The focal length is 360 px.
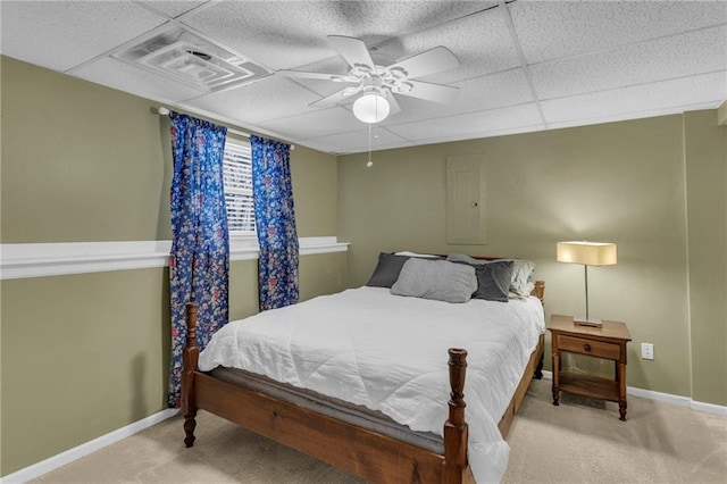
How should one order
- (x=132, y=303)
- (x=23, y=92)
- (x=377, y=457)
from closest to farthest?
1. (x=377, y=457)
2. (x=23, y=92)
3. (x=132, y=303)

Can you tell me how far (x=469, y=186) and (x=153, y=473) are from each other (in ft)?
11.1

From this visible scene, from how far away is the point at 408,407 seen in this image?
1521 millimetres

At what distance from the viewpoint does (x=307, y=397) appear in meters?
1.86

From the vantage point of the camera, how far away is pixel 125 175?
2463mm

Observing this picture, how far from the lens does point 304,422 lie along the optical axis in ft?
5.91

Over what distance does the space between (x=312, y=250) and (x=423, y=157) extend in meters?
1.61

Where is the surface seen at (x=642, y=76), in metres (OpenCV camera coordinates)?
(1.70, -1.01, 2.19)

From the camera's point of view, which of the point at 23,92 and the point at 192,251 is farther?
the point at 192,251

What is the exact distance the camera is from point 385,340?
193cm

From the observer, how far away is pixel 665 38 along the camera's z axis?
5.75 ft

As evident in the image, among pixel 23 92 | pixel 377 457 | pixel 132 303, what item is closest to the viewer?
pixel 377 457

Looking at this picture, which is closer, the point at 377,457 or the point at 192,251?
the point at 377,457

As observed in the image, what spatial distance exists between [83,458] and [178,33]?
8.21 feet

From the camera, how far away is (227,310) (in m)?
3.03

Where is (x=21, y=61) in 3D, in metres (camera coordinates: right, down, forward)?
(-1.91, -1.00, 2.00)

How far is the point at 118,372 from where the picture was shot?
94.8 inches

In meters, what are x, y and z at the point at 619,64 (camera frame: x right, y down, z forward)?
(1.44, -1.00, 2.03)

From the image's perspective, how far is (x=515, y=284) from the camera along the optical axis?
3.03 meters

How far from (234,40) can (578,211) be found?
3.00m

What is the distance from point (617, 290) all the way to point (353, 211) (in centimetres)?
280

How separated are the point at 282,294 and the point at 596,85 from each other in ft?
9.98

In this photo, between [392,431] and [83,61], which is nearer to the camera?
[392,431]
